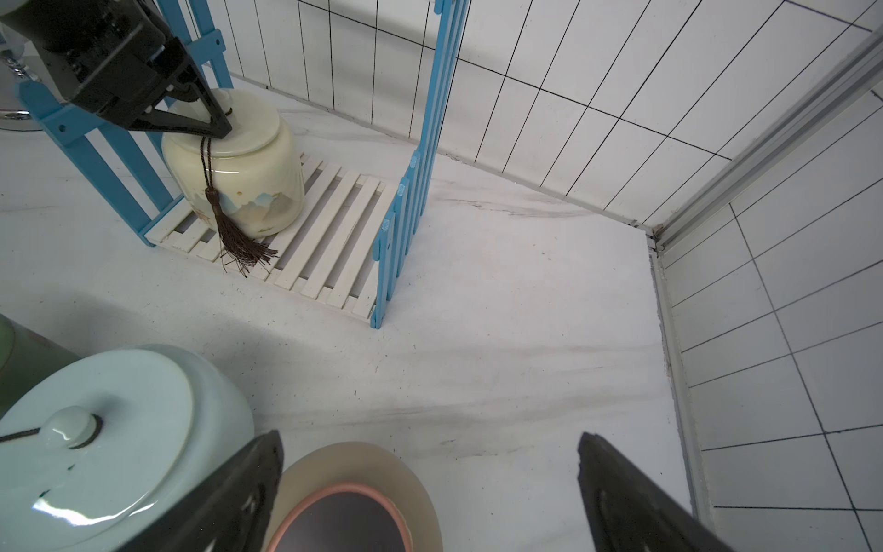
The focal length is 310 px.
How far does the hand have to reach forward to get level with the tan canister located at (353, 460)?
~2.4 in.
With respect to the gripper, is the tan canister located at (353, 460) located on the left or on the right?
Left.
In the end effector's frame, where vertically is the tan canister located at (353, 460) compared with the gripper's line of pointing?
Down: 3.6 in.
